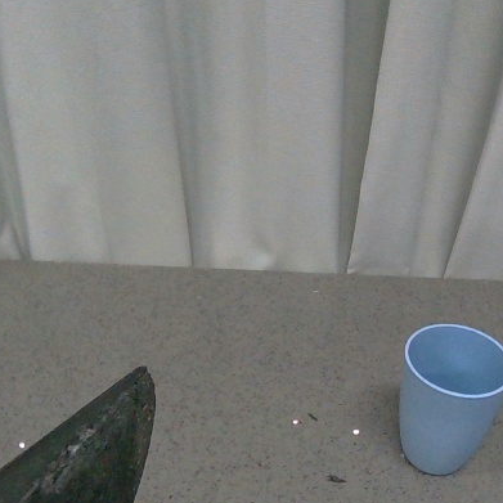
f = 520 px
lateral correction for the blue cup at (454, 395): Right
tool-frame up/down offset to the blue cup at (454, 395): 16 centimeters down
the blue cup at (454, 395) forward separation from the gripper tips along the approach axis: 18 centimeters
